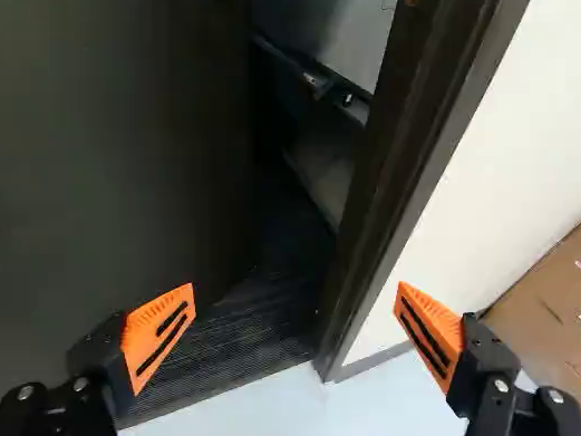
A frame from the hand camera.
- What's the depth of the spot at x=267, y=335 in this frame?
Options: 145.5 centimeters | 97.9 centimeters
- 97.9 centimeters
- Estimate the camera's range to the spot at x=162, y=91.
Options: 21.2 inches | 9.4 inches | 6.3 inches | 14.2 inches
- 21.2 inches
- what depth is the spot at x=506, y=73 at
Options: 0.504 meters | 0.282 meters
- 0.282 meters
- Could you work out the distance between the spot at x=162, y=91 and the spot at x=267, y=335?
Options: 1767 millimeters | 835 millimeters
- 835 millimeters
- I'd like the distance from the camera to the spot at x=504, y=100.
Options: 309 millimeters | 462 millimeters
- 309 millimeters
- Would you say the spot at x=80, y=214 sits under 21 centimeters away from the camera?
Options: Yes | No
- No
